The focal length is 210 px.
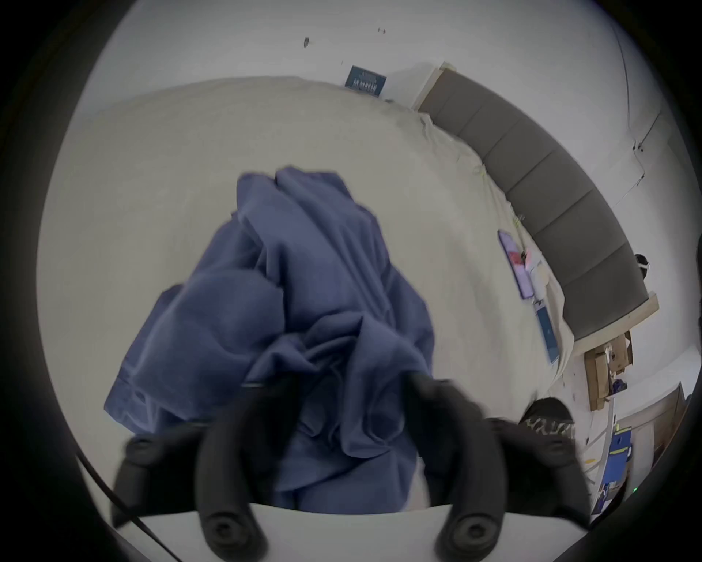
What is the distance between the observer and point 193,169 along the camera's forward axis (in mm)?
183

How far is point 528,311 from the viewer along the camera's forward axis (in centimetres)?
32.5

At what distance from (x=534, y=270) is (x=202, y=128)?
0.733 m

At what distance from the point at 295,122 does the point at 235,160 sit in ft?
0.573

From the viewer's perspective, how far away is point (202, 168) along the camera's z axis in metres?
0.188

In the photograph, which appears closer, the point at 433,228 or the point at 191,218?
the point at 191,218

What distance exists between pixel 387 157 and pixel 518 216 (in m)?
0.430

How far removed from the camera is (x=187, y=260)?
147 millimetres

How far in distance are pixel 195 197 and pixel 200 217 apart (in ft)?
0.106

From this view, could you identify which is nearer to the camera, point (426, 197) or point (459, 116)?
point (426, 197)

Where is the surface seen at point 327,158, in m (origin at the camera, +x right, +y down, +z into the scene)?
(-0.037, -0.186, 0.276)

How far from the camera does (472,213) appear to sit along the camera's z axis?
14.58 inches

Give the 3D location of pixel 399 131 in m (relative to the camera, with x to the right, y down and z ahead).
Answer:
(0.126, -0.399, 0.448)

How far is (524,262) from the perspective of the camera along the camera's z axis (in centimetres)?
38.3

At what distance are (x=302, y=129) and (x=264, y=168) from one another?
14.7cm

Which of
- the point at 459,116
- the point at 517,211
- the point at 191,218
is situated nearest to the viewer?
the point at 191,218

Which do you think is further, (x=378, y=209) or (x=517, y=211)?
(x=517, y=211)

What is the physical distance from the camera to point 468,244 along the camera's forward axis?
315 millimetres

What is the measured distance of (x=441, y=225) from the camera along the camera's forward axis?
1.001 ft

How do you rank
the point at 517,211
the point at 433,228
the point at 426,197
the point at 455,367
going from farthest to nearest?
1. the point at 517,211
2. the point at 426,197
3. the point at 433,228
4. the point at 455,367

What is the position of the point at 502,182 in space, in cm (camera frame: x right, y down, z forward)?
(47.7, -31.5, 49.2)

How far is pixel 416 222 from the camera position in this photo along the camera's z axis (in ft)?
0.931

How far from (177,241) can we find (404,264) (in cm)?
24.6
